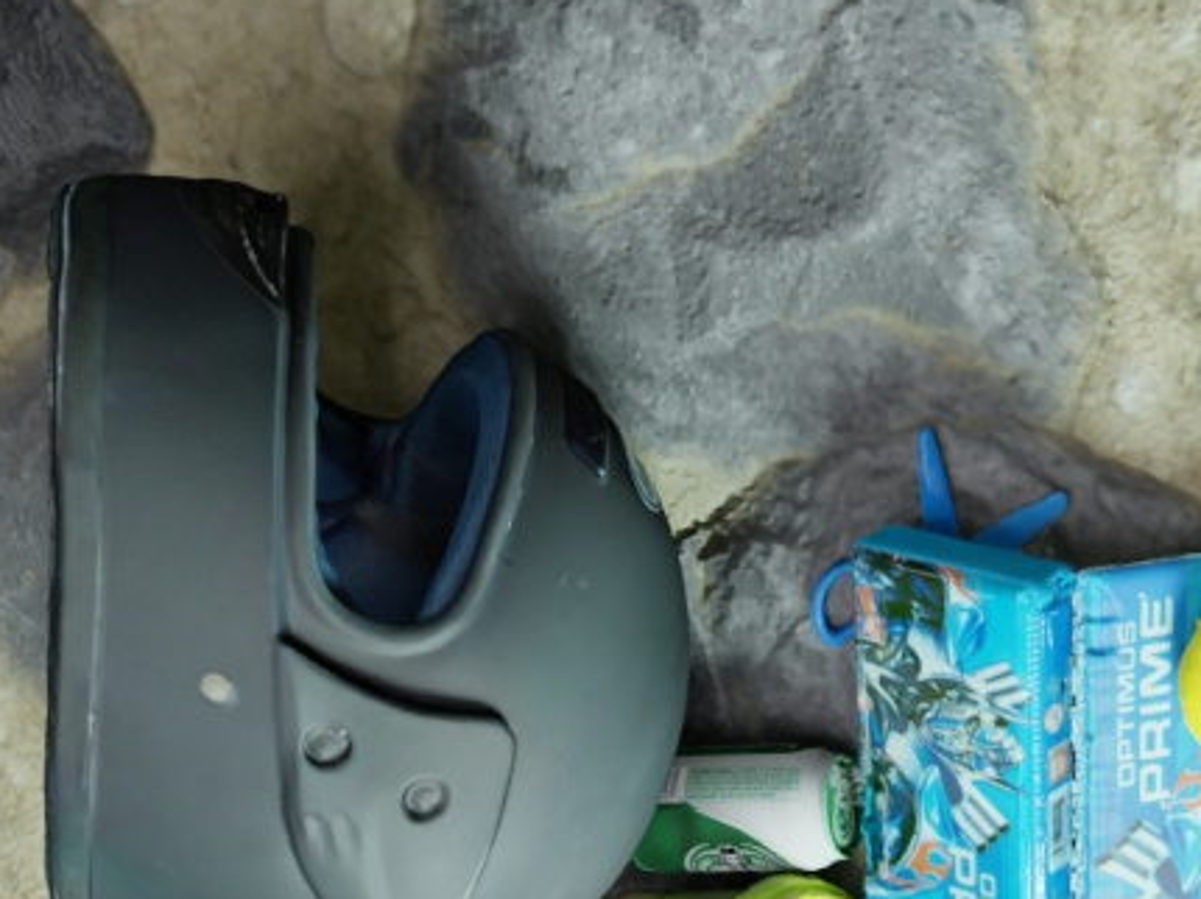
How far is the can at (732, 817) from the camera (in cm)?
107.8
